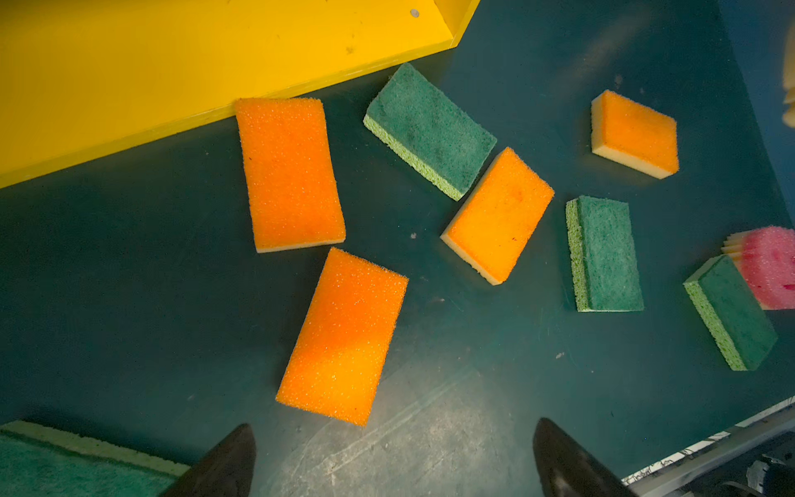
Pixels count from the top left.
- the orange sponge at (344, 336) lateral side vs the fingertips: left
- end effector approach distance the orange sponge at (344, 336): 11 centimetres
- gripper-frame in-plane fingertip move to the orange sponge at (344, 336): left by 3 centimetres, then down by 5 centimetres
